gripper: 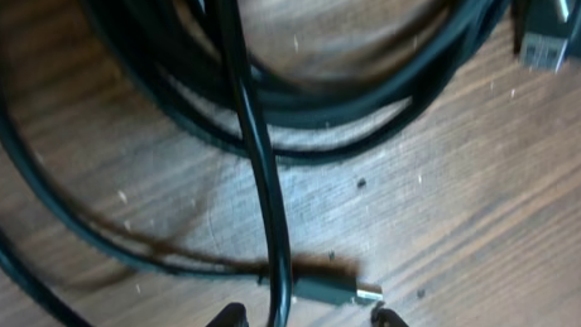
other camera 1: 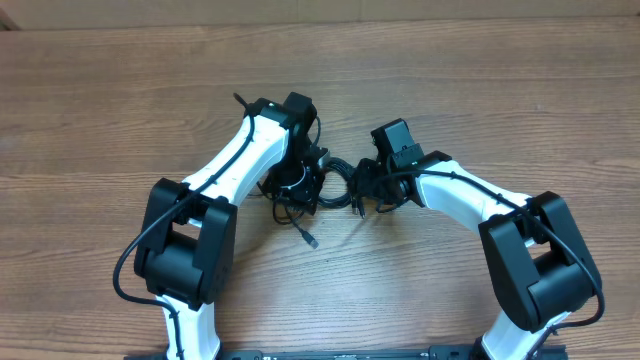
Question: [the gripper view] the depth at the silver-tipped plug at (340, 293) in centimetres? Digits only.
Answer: 15.4

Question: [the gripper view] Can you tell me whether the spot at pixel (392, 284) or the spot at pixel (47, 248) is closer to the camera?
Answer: spot at pixel (47, 248)

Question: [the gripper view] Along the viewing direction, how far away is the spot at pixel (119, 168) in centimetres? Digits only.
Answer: 11.5

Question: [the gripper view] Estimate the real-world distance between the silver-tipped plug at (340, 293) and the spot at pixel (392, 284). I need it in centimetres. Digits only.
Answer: 3.4

